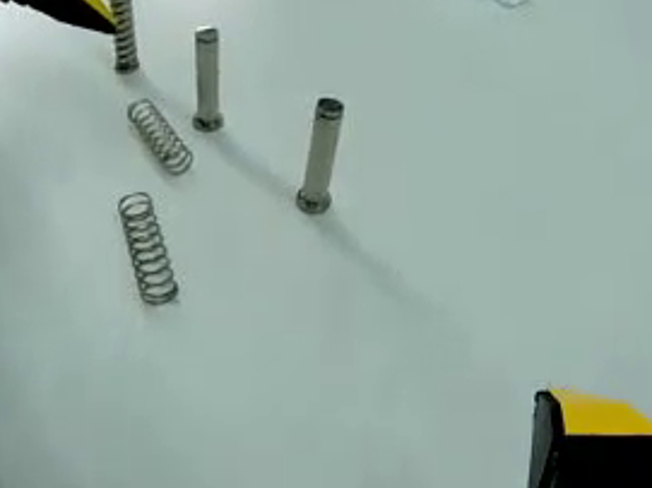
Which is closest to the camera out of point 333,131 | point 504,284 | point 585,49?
point 333,131

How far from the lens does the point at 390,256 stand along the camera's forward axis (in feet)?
0.777

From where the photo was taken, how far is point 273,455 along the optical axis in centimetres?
17.2

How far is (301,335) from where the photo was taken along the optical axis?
0.204 meters

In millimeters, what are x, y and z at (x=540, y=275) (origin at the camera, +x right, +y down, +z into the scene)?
(108, 19, 242)

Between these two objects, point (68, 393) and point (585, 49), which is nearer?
point (68, 393)

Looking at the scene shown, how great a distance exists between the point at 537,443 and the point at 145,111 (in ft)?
0.797

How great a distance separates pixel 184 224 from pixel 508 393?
163mm

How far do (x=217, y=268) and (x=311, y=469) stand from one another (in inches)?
3.74

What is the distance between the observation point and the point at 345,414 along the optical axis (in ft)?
0.612

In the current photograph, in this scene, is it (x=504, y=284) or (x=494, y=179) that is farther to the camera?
(x=494, y=179)

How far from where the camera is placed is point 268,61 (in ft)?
1.059

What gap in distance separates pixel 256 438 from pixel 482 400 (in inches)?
3.57

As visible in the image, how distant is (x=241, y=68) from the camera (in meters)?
0.312

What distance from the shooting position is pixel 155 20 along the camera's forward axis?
1.116 ft

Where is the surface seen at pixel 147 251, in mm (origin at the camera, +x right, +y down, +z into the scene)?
(-74, 4, 205)

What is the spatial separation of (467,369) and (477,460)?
0.131 ft

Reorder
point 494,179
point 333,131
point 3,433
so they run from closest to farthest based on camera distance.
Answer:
point 3,433 → point 333,131 → point 494,179

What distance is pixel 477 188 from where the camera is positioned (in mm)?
274

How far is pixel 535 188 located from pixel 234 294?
7.21 inches

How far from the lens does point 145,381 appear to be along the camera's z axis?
18.0 cm

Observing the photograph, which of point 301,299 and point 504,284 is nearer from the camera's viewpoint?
point 301,299

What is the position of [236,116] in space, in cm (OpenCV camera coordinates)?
(-5.0, -7.3, 28.2)
